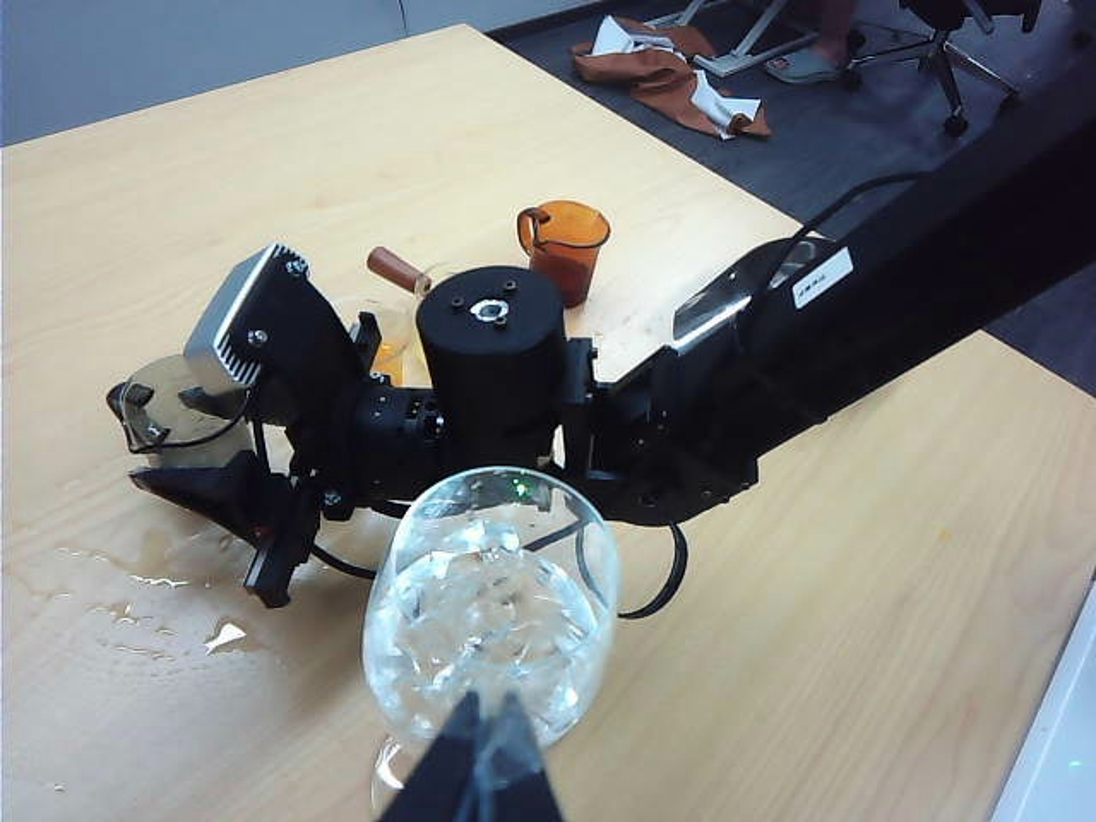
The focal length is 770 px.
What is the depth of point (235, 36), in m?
1.920
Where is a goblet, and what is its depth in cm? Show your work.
Position in the image: (494, 600)
Endpoints: (363, 643), (612, 626)
Size in the image = sqrt((612 - 363)**2 + (643 - 626)**2) = 250 px
True size ~ 7.5 cm
Depth = focal length * true size / size in the image = 770 * 7.5 / 250 = 23.1 cm
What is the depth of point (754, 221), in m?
0.729
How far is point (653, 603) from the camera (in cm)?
43.6
